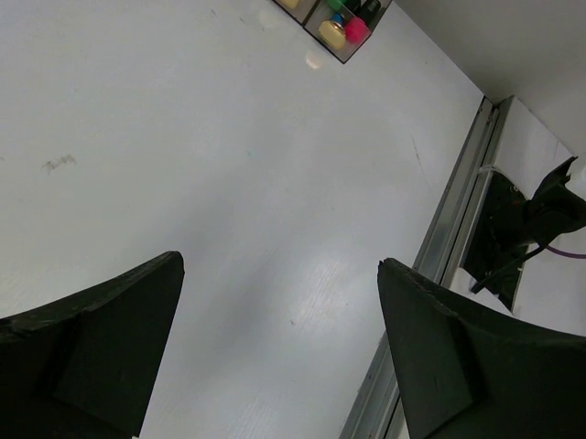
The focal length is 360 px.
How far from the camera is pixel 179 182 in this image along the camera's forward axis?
37.1cm

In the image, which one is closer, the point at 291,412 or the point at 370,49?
the point at 291,412

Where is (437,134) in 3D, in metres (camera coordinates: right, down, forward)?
(0.228, -0.139, 0.565)

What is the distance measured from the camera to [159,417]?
311mm

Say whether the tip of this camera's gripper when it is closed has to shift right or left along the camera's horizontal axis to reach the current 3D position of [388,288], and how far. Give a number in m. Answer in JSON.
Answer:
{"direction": "right", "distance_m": 0.041}

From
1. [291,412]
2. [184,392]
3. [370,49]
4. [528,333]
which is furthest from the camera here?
[370,49]

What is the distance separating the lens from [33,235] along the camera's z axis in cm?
30.4

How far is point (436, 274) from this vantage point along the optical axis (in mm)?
492

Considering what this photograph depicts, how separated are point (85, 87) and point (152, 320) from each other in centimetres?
32.8

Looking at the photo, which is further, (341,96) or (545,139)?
(545,139)

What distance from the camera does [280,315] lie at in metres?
0.382

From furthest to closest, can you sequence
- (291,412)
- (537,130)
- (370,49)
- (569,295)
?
(537,130) → (569,295) → (370,49) → (291,412)

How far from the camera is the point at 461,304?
3.65 inches

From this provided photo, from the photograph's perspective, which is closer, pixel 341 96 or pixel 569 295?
pixel 341 96

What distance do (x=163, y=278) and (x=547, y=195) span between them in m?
0.487

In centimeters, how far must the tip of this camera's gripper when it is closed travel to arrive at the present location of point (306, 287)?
26.0

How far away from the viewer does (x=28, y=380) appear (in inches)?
2.55

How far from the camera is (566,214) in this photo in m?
0.435

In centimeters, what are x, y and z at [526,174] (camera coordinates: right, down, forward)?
(40.8, -8.5, 62.4)

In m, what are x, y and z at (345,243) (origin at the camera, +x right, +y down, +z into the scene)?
(0.064, 0.026, 0.440)

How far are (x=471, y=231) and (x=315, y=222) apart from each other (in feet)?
0.840

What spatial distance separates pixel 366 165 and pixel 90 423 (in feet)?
1.460

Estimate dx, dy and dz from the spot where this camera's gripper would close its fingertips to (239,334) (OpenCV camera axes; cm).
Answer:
(-4.7, 9.5, 20.9)

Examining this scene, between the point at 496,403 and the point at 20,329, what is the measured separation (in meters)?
0.090

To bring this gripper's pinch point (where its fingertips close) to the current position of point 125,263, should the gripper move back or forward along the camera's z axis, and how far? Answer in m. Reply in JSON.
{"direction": "forward", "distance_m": 0.181}

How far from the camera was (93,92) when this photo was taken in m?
0.355

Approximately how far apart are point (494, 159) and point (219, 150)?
1.522ft
